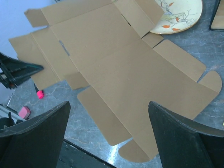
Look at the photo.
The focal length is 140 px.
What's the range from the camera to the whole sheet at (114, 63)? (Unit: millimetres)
449 millimetres
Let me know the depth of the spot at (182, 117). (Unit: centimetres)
9.7 centimetres
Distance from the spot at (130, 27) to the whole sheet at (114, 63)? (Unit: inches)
6.6 inches
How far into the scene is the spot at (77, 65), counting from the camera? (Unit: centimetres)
41.5 centimetres
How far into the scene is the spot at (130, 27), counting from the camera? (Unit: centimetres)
51.8 centimetres
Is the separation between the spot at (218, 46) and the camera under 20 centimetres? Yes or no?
No
